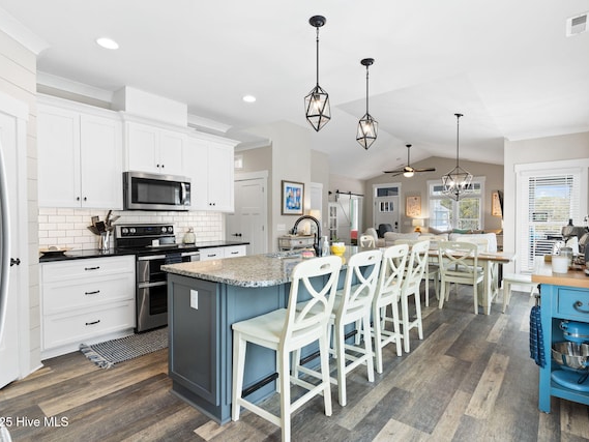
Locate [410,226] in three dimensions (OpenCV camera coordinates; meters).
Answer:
(4.25, 0.19, 12.21)

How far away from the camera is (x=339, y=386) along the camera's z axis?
217 centimetres

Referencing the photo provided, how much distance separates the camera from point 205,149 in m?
4.64

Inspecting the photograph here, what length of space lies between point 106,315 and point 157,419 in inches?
64.1

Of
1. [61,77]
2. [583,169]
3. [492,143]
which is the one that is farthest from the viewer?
[492,143]

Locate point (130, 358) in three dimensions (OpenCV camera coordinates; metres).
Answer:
(-1.40, 1.18, 2.94)

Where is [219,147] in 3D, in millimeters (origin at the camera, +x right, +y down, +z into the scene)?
(-1059, -1048, 4846)

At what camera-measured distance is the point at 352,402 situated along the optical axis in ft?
7.23

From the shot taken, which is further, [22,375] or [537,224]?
[537,224]

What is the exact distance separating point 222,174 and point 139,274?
6.33 feet

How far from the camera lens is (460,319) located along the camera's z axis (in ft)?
12.9

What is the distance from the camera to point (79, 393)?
2.38m

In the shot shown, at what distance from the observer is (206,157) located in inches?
183

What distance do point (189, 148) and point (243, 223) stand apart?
2.28m

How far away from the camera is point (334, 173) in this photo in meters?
11.2

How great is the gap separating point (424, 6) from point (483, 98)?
7.42 ft

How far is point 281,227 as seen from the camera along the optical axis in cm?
608

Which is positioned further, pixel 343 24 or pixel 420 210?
pixel 420 210

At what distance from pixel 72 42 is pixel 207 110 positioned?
1.80 m

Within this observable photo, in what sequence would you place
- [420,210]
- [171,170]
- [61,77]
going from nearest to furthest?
[61,77], [171,170], [420,210]

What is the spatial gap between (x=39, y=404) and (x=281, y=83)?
131 inches

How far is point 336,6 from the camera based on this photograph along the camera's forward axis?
7.39ft

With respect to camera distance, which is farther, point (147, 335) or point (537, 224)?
point (537, 224)
